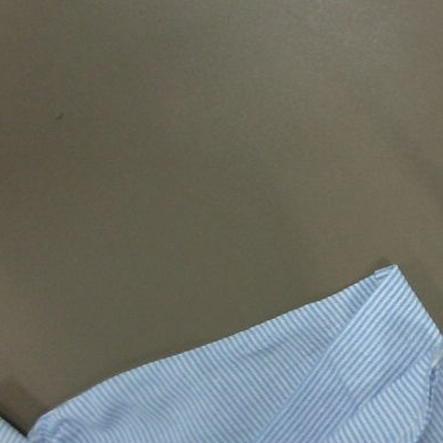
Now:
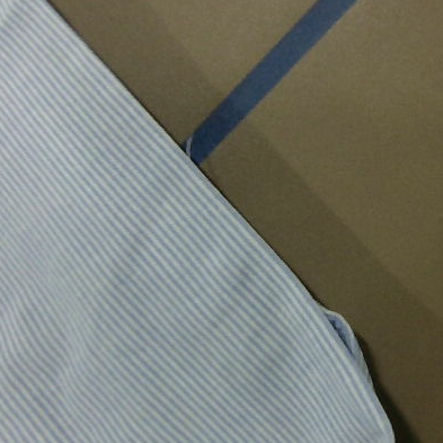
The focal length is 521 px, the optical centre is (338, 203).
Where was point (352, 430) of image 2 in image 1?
out of view
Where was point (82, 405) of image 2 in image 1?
out of view
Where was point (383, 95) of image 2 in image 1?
out of view
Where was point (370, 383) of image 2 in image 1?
out of view
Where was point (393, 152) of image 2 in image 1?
out of view
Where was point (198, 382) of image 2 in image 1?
out of view
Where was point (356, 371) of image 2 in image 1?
out of view
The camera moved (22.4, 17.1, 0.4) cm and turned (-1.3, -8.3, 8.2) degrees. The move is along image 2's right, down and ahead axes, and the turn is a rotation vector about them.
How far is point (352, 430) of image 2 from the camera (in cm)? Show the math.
Match in image 1: out of view, so can't triangulate
Depth: about 17.9 cm
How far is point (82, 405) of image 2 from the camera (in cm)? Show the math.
Match in image 1: out of view, so can't triangulate
Depth: about 19.9 cm
